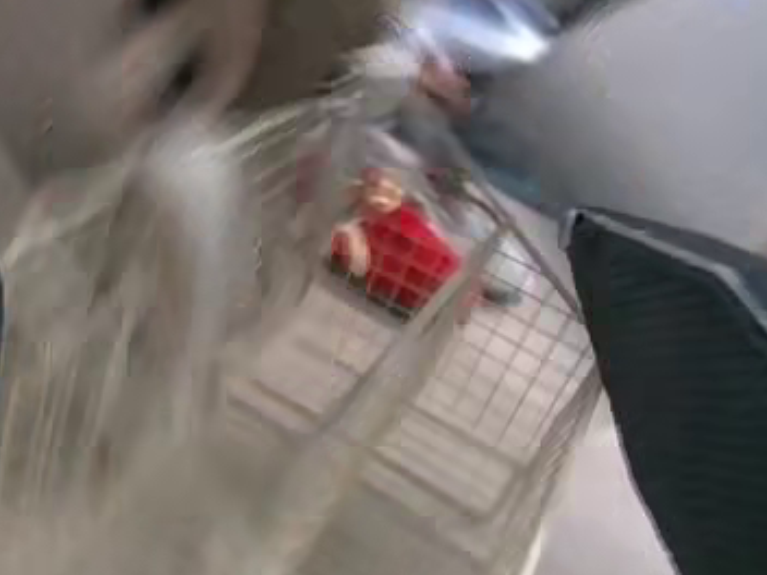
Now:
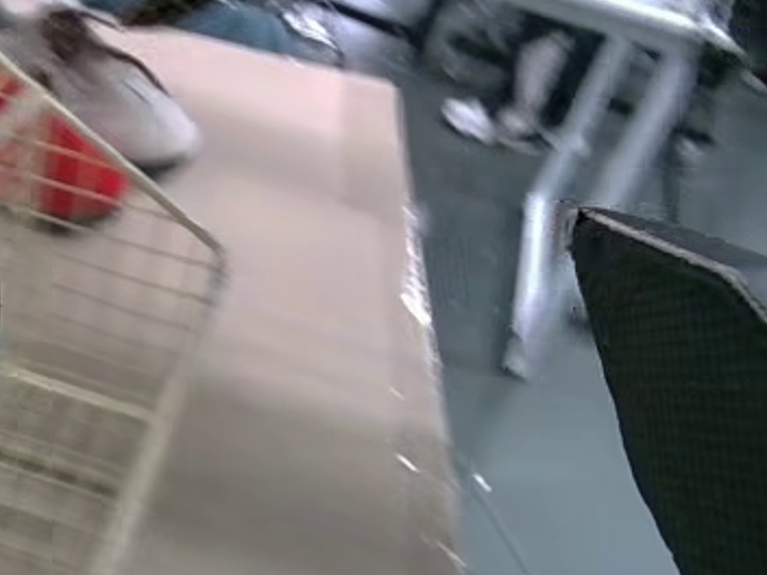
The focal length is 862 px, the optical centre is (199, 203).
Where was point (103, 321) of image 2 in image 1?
[464, 387]
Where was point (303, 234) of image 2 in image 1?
hidden
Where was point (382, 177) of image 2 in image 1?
hidden
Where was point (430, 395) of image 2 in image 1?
hidden
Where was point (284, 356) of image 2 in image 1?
[604, 451]
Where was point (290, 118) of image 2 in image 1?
hidden
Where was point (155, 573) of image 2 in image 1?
[507, 559]
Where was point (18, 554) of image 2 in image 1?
[413, 514]
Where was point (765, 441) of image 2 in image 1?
on the gripper
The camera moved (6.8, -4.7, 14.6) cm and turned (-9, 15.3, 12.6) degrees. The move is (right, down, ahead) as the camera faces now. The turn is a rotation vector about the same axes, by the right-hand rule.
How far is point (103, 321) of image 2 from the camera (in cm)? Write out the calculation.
Match in image 1: (464, 387)
Lens distortion: small
Without the rotation = (464, 387) rotated by (9, -15.3, -12.6) degrees = (242, 210)
Disparity in x = 242 − 103 = 139 px
Pixels from centre = 242 − 199 = 43 px
Depth = (focal length × move right − pixels from centre × move ahead) / disparity = (862 × 6.8 − 43 × 14.6) / 139 = (5861.6 − 627.8) / 139 = 5233.8 / 139 = 37.7 cm
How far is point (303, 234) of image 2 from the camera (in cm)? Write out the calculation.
Match in image 1: hidden, so can't triangulate
Estimated depth ≈ 46.4 cm
